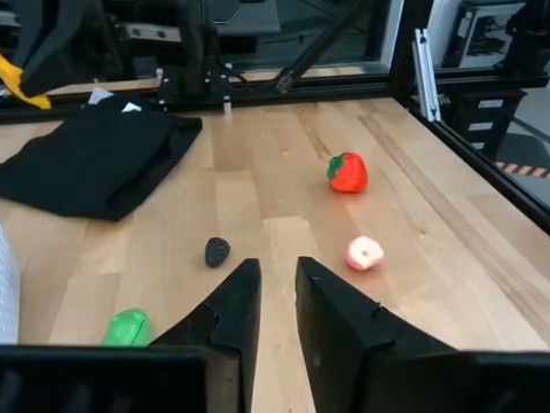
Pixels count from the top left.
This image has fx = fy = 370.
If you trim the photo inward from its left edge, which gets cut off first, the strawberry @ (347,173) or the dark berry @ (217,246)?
the dark berry
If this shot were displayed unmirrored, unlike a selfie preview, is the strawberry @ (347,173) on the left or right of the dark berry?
right
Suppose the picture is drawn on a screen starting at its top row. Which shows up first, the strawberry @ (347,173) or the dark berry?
the strawberry
